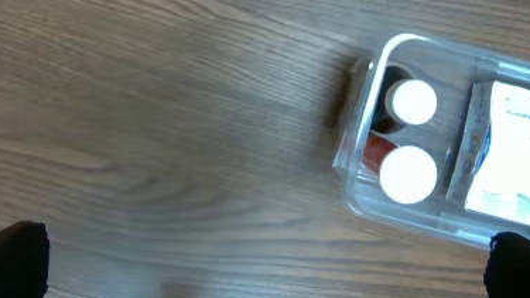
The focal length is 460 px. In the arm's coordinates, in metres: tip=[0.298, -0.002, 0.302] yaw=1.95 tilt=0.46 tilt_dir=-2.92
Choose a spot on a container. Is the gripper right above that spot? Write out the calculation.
Container: at (454, 65)
Spot straight below the gripper: (238, 124)
Gap right in the picture ≈ 0.195 m
Gap up in the picture ≈ 0.056 m
Picture right, in the arm's axes = (cos(yaw), sin(yaw)) = (cos(1.95), sin(1.95)) = (-0.370, 0.929)
Picture up, in the arm's axes = (-sin(yaw), cos(yaw)) = (-0.929, -0.370)
Move = gap right * picture right + gap up * picture up = 0.195 * (-0.370, 0.929) + 0.056 * (-0.929, -0.370) = (-0.124, 0.160) m
New position = tip + move = (0.298, -0.002) + (-0.124, 0.160) = (0.174, 0.158) m
Length of the move = sqrt((-0.124)^2 + 0.160^2) = 0.202 m
Lined up (within 0.02 m)? 0.202 >= 0.02, so no
